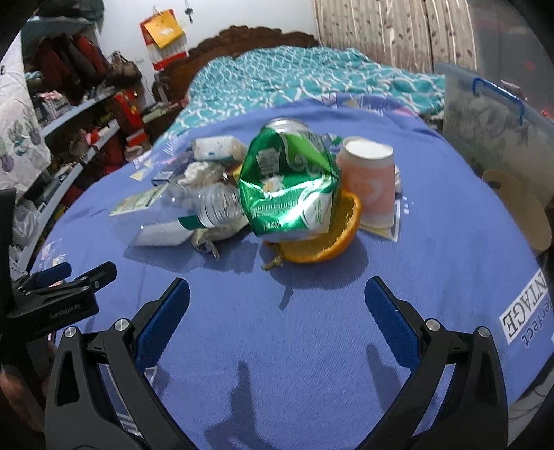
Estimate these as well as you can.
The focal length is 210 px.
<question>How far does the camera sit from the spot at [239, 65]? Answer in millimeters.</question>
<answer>1510</answer>
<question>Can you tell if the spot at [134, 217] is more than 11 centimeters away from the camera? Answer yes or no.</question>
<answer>yes</answer>
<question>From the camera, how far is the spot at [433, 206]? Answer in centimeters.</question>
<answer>22.1</answer>
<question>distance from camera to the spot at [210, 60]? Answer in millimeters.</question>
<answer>1598</answer>
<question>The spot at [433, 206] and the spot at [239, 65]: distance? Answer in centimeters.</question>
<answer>196.3</answer>
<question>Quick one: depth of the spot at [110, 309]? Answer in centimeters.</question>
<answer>19.2</answer>
